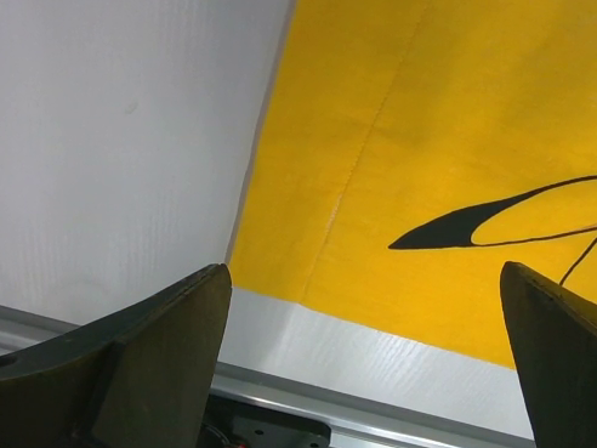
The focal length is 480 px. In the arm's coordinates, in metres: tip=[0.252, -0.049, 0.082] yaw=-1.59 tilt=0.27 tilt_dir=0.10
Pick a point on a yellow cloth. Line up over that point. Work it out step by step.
Yellow cloth: pixel (468, 64)
Spot straight below the gripper: (370, 169)
Offset right in the image ≈ 0.037 m
Offset up in the image ≈ 0.047 m
Image right, in the arm's axes = (cos(yaw), sin(yaw)) = (cos(-1.59), sin(-1.59)) = (-0.019, -1.000)
Image up, in the arm's axes = (-sin(yaw), cos(yaw)) = (1.000, -0.019)
Move = offset right × image right + offset up × image up = 0.037 × (-0.019, -1.000) + 0.047 × (1.000, -0.019) = (0.046, -0.038) m
Target = tip + move = (0.252, -0.049) + (0.046, -0.038) = (0.298, -0.087) m
Length of the move = √(0.046² + (-0.038)²) = 0.060 m
Lined up before moving (within 0.02 m)? 0.060 ≥ 0.02, so no
